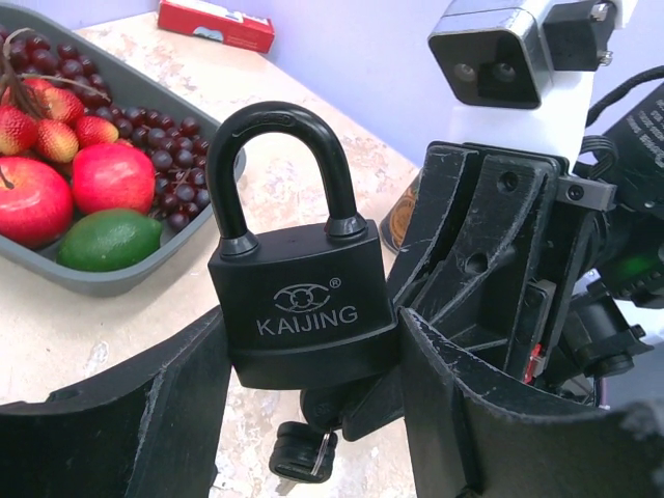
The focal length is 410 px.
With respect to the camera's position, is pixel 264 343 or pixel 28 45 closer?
pixel 264 343

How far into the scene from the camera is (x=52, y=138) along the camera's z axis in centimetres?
36.2

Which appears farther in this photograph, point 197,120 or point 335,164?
point 197,120

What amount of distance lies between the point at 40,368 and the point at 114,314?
68 mm

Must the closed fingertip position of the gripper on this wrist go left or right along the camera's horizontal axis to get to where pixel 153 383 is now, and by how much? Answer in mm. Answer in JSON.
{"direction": "left", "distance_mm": 30}

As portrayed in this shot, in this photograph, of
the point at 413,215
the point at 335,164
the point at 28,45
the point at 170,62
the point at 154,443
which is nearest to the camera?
the point at 154,443

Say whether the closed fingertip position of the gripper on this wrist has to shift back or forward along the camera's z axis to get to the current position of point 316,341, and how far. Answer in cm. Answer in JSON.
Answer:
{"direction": "back", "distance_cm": 2.2}

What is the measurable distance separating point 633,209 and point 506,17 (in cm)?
11.9

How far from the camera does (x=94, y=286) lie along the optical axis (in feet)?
1.110

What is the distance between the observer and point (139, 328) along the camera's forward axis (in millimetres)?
369

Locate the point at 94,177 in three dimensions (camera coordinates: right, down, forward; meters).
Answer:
(-0.217, -0.066, 0.357)

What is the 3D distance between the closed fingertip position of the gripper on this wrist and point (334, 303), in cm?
2.9

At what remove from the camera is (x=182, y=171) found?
43.9 centimetres

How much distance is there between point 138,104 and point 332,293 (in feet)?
1.537

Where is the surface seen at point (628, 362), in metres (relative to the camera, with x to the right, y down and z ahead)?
(0.302, 0.115, 0.417)

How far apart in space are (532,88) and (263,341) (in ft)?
0.450

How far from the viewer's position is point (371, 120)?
0.738 meters

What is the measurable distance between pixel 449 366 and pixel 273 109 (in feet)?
0.263

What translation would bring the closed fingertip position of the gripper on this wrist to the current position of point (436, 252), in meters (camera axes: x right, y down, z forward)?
(0.049, -0.024, 0.022)

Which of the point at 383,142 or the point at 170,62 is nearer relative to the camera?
the point at 170,62

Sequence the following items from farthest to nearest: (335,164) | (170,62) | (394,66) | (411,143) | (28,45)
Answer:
(411,143) > (394,66) > (170,62) > (28,45) > (335,164)

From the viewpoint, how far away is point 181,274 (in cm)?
41.5

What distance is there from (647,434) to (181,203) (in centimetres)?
44.0

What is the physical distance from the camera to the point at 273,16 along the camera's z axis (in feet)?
2.342

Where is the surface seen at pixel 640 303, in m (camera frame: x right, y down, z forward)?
(0.186, 0.031, 0.246)

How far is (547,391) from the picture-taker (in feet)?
1.679

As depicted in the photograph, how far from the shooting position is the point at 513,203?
149 millimetres
